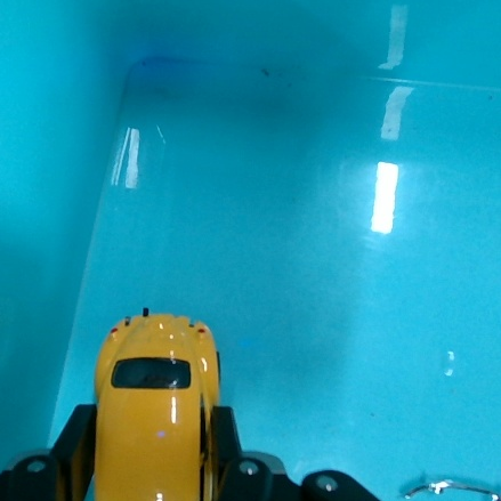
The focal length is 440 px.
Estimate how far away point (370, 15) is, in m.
0.169
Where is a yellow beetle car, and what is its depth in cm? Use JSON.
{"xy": [158, 377], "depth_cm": 14.3}
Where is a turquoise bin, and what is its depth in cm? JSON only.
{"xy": [356, 269], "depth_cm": 18.3}
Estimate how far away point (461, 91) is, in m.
0.187
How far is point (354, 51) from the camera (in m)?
0.185
